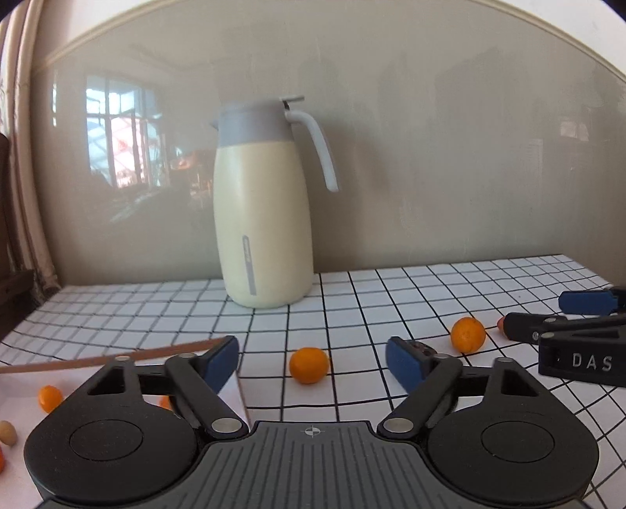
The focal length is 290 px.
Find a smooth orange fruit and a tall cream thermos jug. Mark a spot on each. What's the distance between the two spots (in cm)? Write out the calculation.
Smooth orange fruit: pixel (309, 365), depth ≈ 25.4 cm
Tall cream thermos jug: pixel (259, 188), depth ≈ 33.7 cm
Gap in the image plane ≈ 19.3 cm
Depth gap = 33.7 − 25.4 = 8.3 cm
Straight-line distance = √(gap in the image plane² + depth gap²) = √(19.3² + 8.3²) = 21.0 cm
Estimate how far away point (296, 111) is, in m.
0.325
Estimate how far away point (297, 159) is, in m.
0.361
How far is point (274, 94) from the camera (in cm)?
41.4
